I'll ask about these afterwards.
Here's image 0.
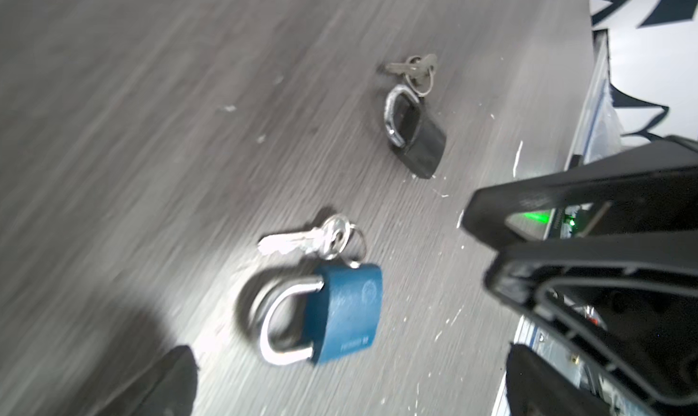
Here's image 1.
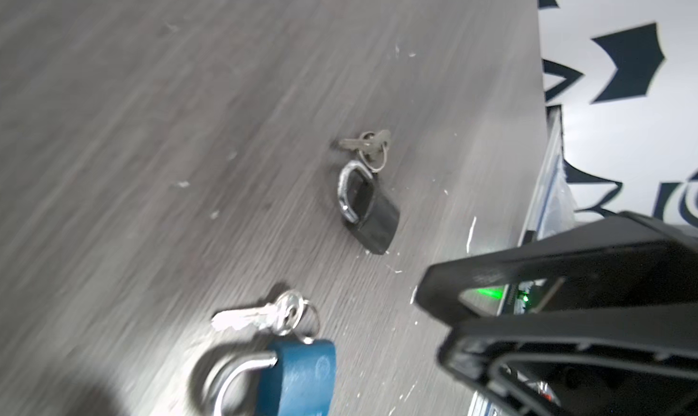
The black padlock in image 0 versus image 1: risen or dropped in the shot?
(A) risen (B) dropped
A

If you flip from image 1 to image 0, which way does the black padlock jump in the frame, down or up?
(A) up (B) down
A

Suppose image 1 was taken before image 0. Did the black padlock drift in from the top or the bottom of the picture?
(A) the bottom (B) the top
A

